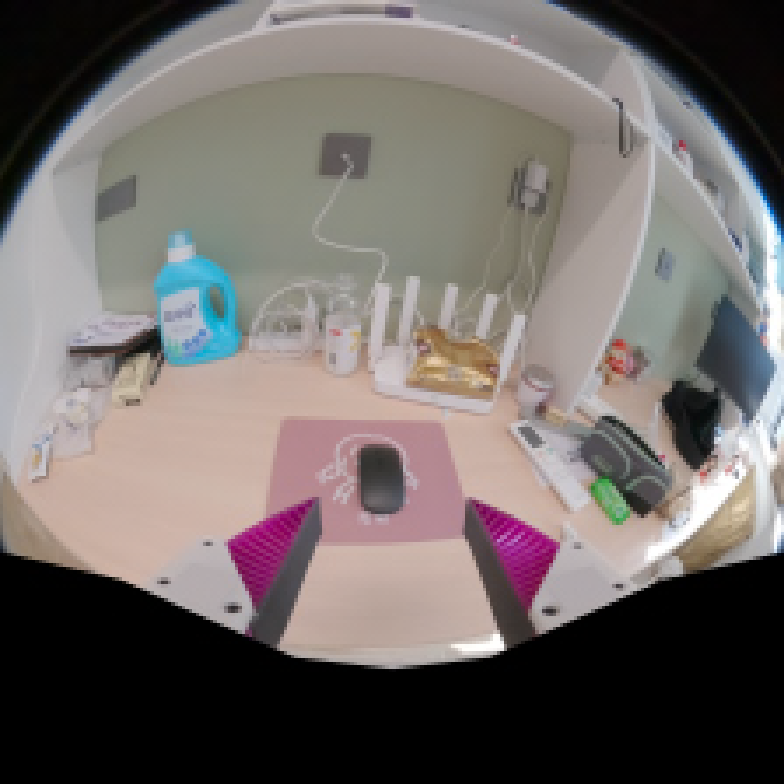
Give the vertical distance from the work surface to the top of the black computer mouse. roughly 0.032 metres
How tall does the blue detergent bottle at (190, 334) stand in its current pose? roughly 0.253 metres
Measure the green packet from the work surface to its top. roughly 0.026 metres
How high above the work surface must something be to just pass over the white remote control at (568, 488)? roughly 0.023 metres
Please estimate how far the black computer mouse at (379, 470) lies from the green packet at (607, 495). roughly 0.375 metres
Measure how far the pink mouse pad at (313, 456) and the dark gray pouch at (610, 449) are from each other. roughly 0.475 metres
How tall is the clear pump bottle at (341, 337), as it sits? roughly 0.172 metres
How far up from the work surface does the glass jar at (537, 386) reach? roughly 0.072 metres
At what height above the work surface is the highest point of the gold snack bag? roughly 0.116 metres
